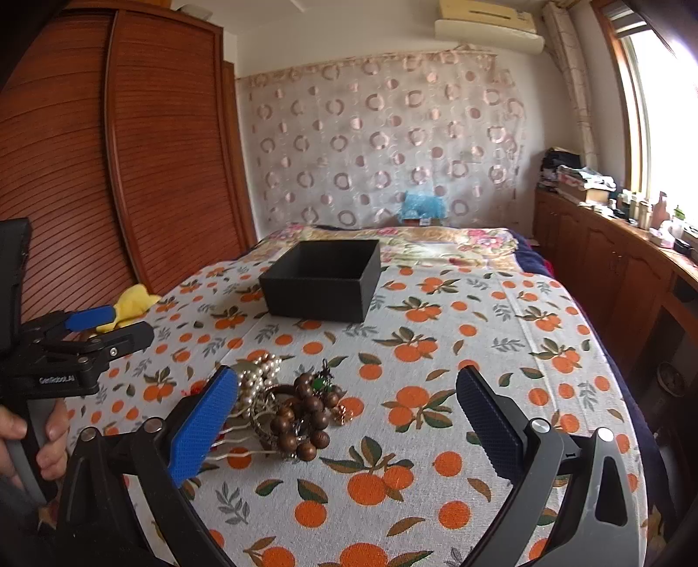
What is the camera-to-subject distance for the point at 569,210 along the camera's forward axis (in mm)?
1239

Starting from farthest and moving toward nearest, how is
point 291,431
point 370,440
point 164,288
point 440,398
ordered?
point 164,288
point 440,398
point 370,440
point 291,431

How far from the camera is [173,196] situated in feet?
2.974

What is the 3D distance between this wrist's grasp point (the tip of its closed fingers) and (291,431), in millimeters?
74

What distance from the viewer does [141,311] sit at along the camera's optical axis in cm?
57.5

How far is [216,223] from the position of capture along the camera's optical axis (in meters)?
1.210

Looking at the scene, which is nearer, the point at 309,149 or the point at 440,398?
the point at 440,398

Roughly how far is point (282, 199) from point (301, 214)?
0.231 m

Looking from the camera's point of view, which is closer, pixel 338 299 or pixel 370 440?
pixel 370 440

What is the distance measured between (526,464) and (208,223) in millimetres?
1380

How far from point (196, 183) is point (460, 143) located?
1822mm

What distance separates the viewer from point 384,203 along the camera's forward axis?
2098mm

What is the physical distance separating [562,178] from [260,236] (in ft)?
8.526

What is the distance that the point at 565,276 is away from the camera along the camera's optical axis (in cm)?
135.4

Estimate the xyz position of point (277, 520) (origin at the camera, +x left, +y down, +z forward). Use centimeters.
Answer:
(4.6, 15.0, 12.6)

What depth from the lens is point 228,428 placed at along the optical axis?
0.632 feet

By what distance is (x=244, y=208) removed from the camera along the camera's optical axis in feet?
4.638

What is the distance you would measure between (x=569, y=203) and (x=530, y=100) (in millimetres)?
961

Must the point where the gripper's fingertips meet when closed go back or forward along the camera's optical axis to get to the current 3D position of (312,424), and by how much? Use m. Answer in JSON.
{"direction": "forward", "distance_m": 0.045}

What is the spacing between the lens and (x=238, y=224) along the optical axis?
1.392m

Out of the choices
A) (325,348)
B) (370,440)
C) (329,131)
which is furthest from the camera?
(329,131)

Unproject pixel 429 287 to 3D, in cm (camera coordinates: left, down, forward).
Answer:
(-11.3, -0.9, 36.1)

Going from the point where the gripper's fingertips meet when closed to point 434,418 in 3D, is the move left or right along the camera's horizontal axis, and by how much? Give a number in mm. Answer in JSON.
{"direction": "right", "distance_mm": 67}

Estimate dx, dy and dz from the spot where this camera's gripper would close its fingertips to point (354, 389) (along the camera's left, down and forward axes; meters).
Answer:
(-0.005, 0.047, 0.097)

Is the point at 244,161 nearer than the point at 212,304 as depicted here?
No

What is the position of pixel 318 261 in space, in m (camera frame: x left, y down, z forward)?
(0.045, -0.051, 0.416)

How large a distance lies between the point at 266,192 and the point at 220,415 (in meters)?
2.454
